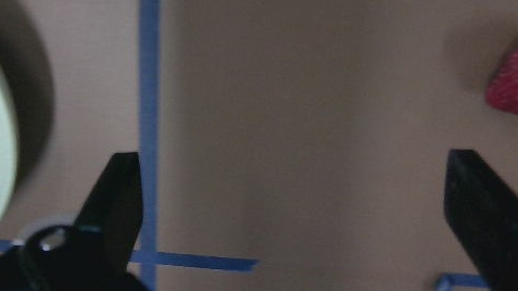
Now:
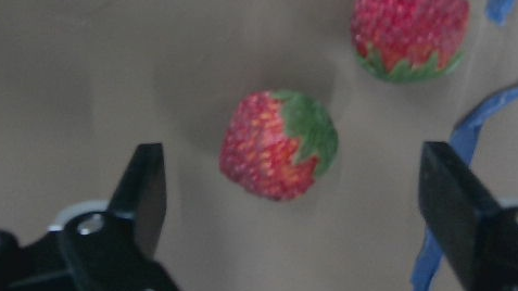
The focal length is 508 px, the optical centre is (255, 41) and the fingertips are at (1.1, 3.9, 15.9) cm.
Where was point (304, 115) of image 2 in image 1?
out of view
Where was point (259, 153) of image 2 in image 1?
out of view
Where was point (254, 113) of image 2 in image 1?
out of view
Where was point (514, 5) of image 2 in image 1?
out of view
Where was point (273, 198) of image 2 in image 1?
out of view
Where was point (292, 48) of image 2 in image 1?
out of view
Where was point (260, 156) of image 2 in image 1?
out of view
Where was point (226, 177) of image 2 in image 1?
[489, 105]
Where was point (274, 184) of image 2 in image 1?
out of view
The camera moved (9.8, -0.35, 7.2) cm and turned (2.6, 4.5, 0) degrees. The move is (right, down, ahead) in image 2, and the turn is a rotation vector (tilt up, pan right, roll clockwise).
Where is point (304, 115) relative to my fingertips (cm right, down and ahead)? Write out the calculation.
In image 1: out of view, so can't triangulate
Estimated depth ≈ 14.3 cm
Right of the camera = (x - centre x) * depth / focal length = (304 - 255) * 14.3 / 508 = 1.4 cm
Down from the camera = (y - centre y) * depth / focal length = (115 - 41) * 14.3 / 508 = 2.1 cm
From the fingertips = (right, down, depth) - fingertips = (1.4, 2.1, 14.3) - (1.1, 3.9, 15.9) = (0.3, -1.8, -1.6) cm
If I closed now, would that point be between the fingertips? no
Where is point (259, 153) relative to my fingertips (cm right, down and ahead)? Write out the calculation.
In image 1: out of view, so can't triangulate
Estimated depth ≈ 13.9 cm
Right of the camera = (x - centre x) * depth / focal length = (259 - 255) * 13.9 / 508 = 0.1 cm
Down from the camera = (y - centre y) * depth / focal length = (153 - 41) * 13.9 / 508 = 3.1 cm
From the fingertips = (right, down, depth) - fingertips = (0.1, 3.1, 13.9) - (1.1, 3.9, 15.9) = (-1.0, -0.8, -2.0) cm
If I closed now, would that point be between the fingertips? maybe
